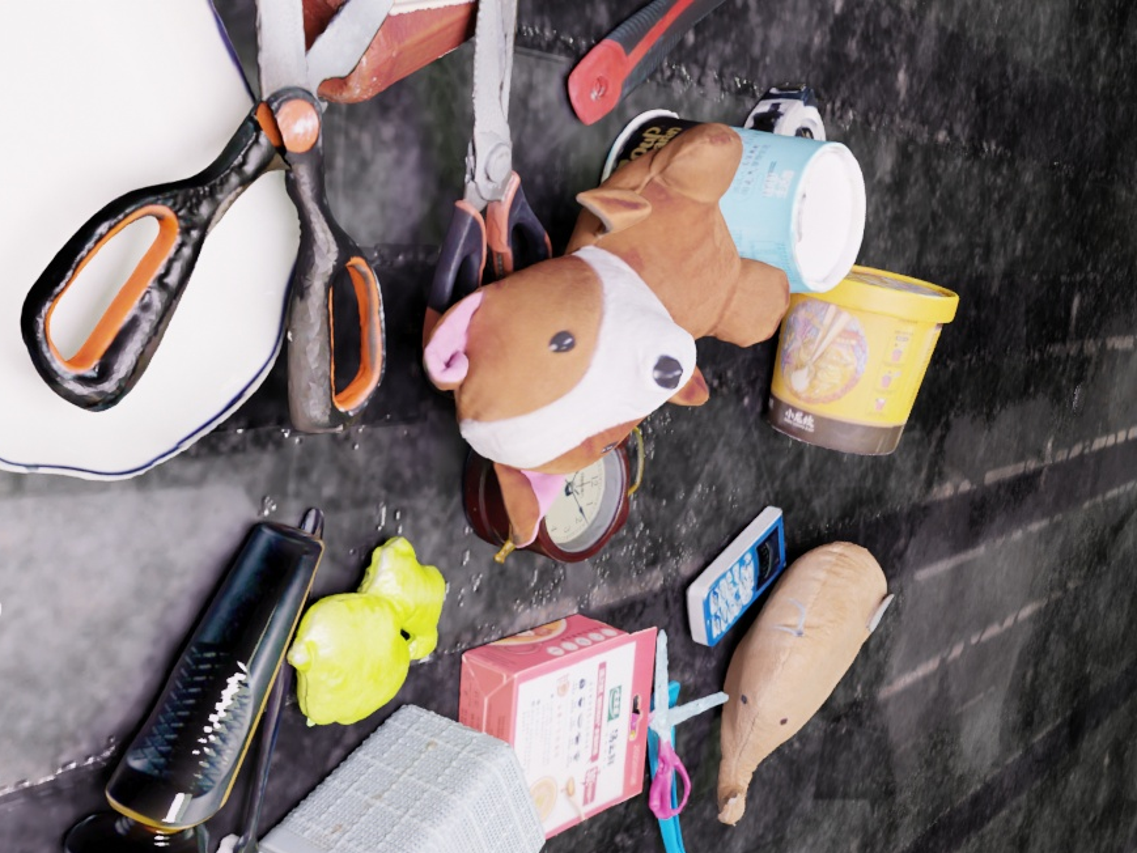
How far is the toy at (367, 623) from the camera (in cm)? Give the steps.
Edges: (298, 706), (437, 568)
True size ≈ 9.5 cm
Size in pixels = √((437 − 298)² + (706 − 568)²) = 196 px
Focal length ≈ 1200 px
Depth = focal length × true size / size in pixels = 1200 × 9.5 / 196 = 58.2 cm
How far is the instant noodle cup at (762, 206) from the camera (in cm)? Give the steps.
Edges: (631, 120), (857, 258)
True size ≈ 14.8 cm
Size in pixels = √((857 − 631)² + (258 − 120)²) = 265 px
Depth = focal length × true size / size in pixels = 1200 × 14.8 / 265 = 67.0 cm
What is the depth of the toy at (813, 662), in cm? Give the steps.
Edges: (883, 571), (718, 819)
True size ≈ 21.8 cm
Size in pixels = √((883 − 718)² + (819 − 571)²) = 298 px
Depth = focal length × true size / size in pixels = 1200 × 21.8 / 298 = 87.8 cm
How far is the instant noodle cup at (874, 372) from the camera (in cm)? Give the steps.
Edges: (887, 271), (818, 446)
True size ≈ 13.1 cm
Size in pixels = √((887 − 818)² + (446 − 271)²) = 188 px
Depth = focal length × true size / size in pixels = 1200 × 13.1 / 188 = 83.6 cm
